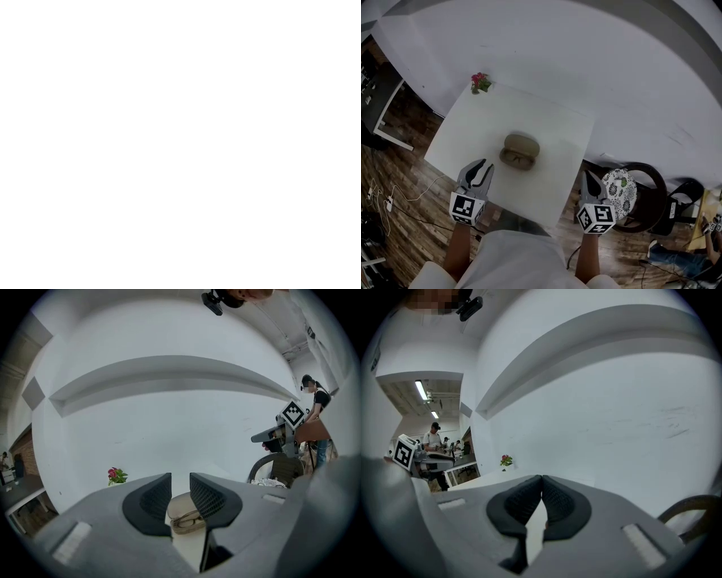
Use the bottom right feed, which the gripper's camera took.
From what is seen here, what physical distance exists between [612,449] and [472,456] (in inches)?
102.82

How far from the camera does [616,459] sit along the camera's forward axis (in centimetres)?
30.0

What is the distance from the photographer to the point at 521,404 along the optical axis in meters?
0.628

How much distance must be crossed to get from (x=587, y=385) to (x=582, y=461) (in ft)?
1.232

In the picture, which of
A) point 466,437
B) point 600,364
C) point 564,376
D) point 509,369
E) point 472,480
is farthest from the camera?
point 466,437

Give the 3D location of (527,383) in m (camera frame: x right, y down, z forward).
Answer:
(-0.102, -0.366, 0.568)

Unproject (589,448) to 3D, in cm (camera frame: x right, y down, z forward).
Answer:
(23.0, 7.3, 37.7)

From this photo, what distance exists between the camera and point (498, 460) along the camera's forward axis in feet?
3.351

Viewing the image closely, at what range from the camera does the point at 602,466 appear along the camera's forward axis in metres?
0.342

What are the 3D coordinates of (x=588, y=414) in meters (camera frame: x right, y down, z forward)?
(0.220, -0.091, 0.362)

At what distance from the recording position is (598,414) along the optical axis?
1.104 ft

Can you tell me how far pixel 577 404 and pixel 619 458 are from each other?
321 mm

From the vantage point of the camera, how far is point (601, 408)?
32.4cm

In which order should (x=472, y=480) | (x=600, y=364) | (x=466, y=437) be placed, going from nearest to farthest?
(x=600, y=364)
(x=472, y=480)
(x=466, y=437)

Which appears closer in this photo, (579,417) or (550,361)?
(579,417)

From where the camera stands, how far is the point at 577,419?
0.400m

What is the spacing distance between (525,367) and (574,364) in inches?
12.31

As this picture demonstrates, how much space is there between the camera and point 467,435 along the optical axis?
282.3 centimetres

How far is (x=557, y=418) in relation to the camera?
1.525 feet

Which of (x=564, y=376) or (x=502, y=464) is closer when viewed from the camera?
(x=564, y=376)

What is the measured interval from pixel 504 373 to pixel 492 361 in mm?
298

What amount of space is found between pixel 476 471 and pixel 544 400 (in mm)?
2903
